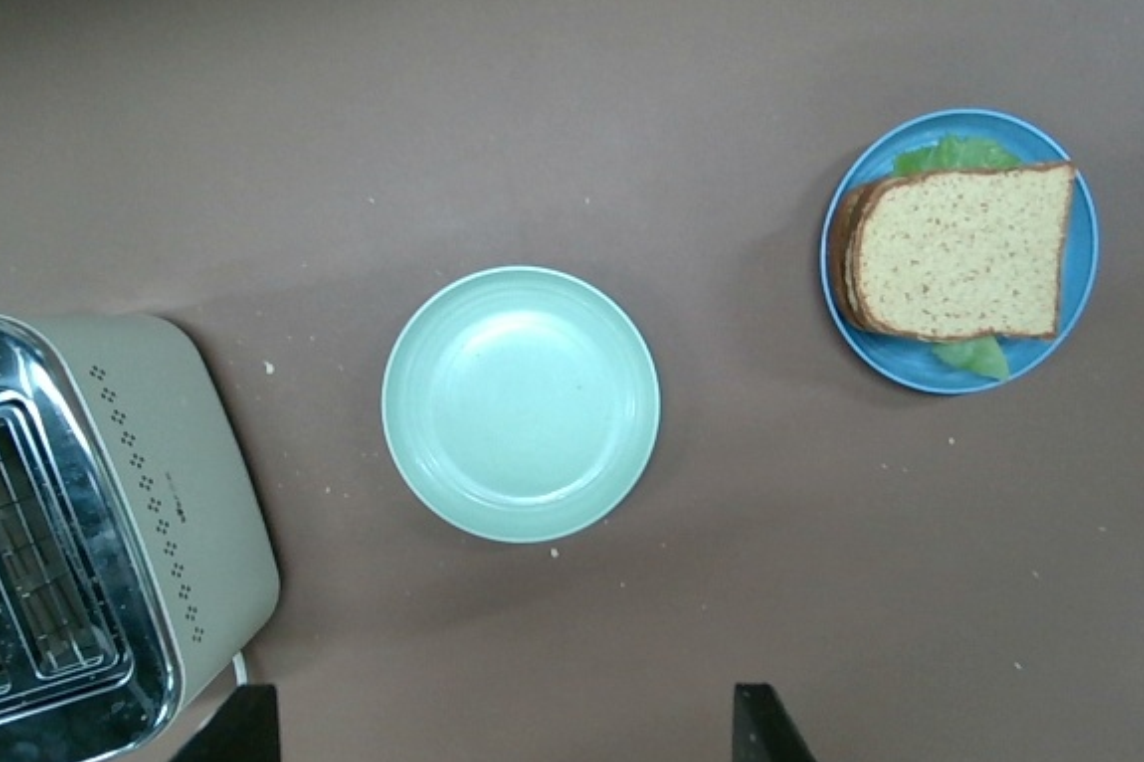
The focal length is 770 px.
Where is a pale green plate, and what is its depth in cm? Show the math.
Location: (522, 398)
Edges: (397, 342), (642, 465)
Size in the image = √((642 - 397)² + (465 - 342)²) = 274 px
Real size ≈ 19.7 cm
Depth = focal length × real size / size in the image = 770 × 19.7 / 274 = 55.4 cm
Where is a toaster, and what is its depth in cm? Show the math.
Location: (98, 570)
Edges: (96, 317), (96, 761)
Size in the image = 761 - 317 = 444 px
Real size ≈ 25.1 cm
Depth = focal length × real size / size in the image = 770 × 25.1 / 444 = 43.5 cm
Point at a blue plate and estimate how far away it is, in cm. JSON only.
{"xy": [906, 361], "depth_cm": 56.2}
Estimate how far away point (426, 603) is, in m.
0.592
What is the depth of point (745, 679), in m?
0.602
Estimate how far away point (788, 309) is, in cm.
56.9
